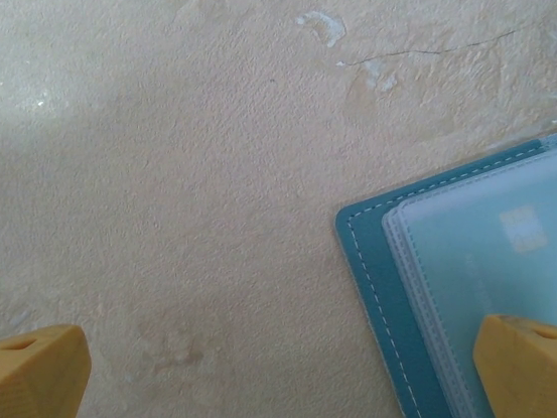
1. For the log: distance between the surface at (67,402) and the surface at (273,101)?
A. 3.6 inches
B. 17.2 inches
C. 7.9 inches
A
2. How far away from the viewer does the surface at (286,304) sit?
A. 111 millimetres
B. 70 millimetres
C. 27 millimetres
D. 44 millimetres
A
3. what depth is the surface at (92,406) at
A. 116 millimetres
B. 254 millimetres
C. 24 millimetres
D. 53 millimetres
A
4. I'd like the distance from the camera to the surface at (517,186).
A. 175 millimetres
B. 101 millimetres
B
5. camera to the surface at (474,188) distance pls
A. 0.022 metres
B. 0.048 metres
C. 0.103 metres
C
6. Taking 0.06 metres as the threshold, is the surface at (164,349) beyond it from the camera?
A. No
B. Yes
B
